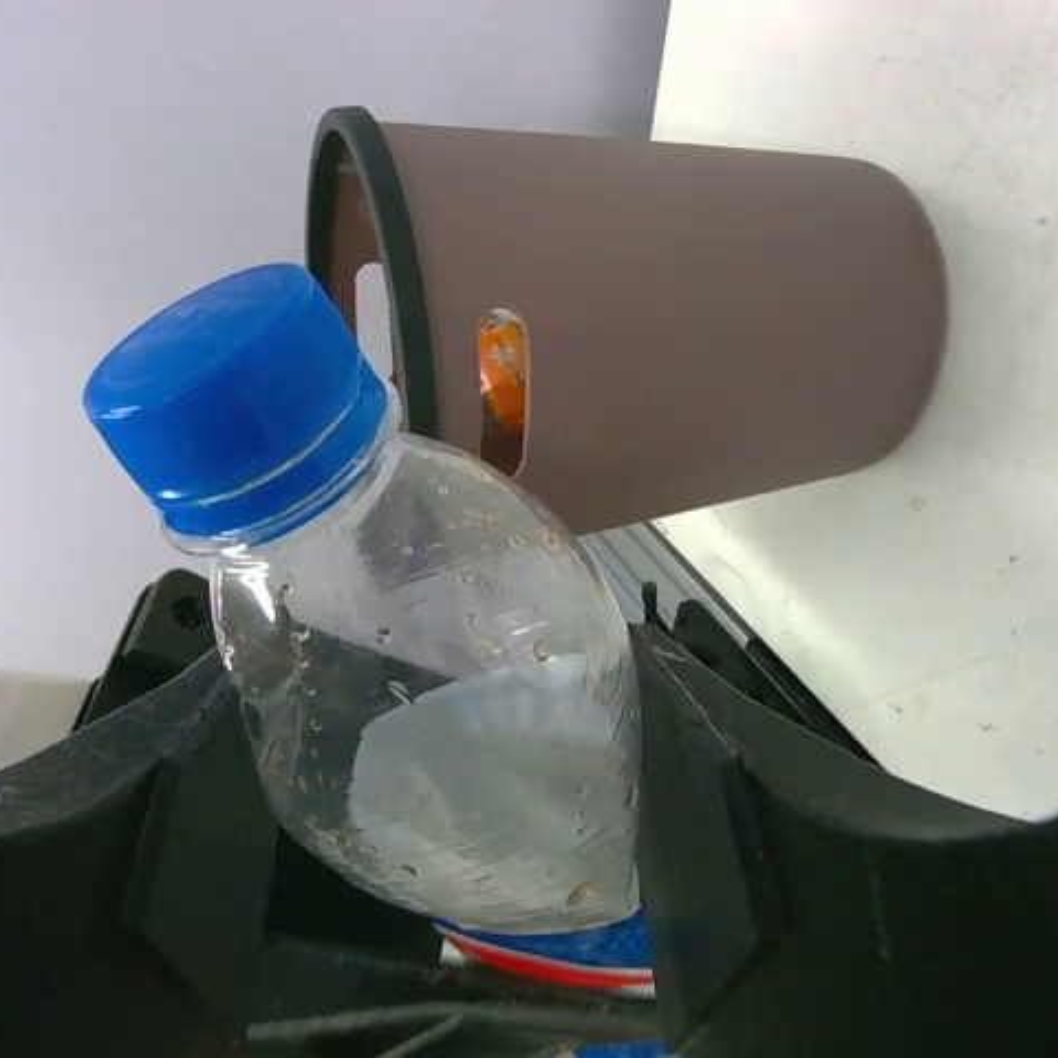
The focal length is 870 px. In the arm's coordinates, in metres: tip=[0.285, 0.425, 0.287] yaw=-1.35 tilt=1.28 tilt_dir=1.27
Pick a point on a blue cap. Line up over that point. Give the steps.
Blue cap: at (239, 406)
Spot straight below the gripper: right of the picture
Offset right in the picture ≈ 0.027 m, after correcting for the viewing angle (in raw pixels, the point is left of the landing spot)
Offset up in the picture ≈ 0.048 m
Picture right, in the arm's axes = (cos(yaw), sin(yaw)) = (cos(-1.35), sin(-1.35)) = (0.219, -0.976)
Picture up, in the arm's axes = (-sin(yaw), cos(yaw)) = (0.976, 0.219)
Move = offset right * picture right + offset up * picture up = 0.027 * (0.219, -0.976) + 0.048 * (0.976, 0.219) = (0.053, -0.016) m
Target = tip + move = (0.285, 0.425) + (0.053, -0.016) = (0.338, 0.409) m
Distance to move = sqrt(0.053^2 + (-0.016)^2) = 0.055 m
Lined up already (within 0.02 m)? 0.055 >= 0.02, so no
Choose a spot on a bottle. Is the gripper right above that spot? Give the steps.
Bottle: at (424, 638)
Spot straight below the gripper: right of the picture
Offset right in the picture ≈ 0.030 m, after correcting for the viewing angle (in raw pixels, the point is left of the landing spot)
Offset up in the picture ≈ 0.017 m
Picture right, in the arm's axes = (cos(yaw), sin(yaw)) = (cos(-1.35), sin(-1.35)) = (0.219, -0.976)
Picture up, in the arm's axes = (-sin(yaw), cos(yaw)) = (0.976, 0.219)
Move = offset right * picture right + offset up * picture up = 0.030 * (0.219, -0.976) + 0.017 * (0.976, 0.219) = (0.023, -0.026) m
Target = tip + move = (0.285, 0.425) + (0.023, -0.026) = (0.308, 0.399) m
Distance to move = sqrt(0.023^2 + (-0.026)^2) = 0.035 m
Lined up (within 0.02 m)? 0.035 >= 0.02, so no
